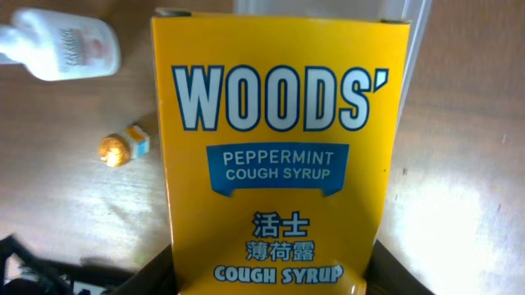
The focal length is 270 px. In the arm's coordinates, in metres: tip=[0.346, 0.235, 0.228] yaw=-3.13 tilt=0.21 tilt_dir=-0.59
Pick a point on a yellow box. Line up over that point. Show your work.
Yellow box: at (280, 85)
Spot straight below the gripper: (296, 116)
Offset right in the image ≈ 0.009 m (measured parallel to the ground, though from here the point appears left of the landing spot)
Offset up in the image ≈ 0.058 m
Image right, in the arm's axes = (cos(yaw), sin(yaw)) = (cos(-3.13), sin(-3.13)) = (-1.000, -0.012)
Image up, in the arm's axes = (-sin(yaw), cos(yaw)) = (0.012, -1.000)
Move = offset right × image right + offset up × image up = 0.009 × (-1.000, -0.012) + 0.058 × (0.012, -1.000) = (-0.008, -0.058) m
New position = tip + move = (0.346, 0.235) + (-0.008, -0.058) = (0.338, 0.177) m
Length of the move = √((-0.008)² + (-0.058)²) = 0.059 m
Already lined up (within 0.02 m)? 0.059 ≥ 0.02, so no
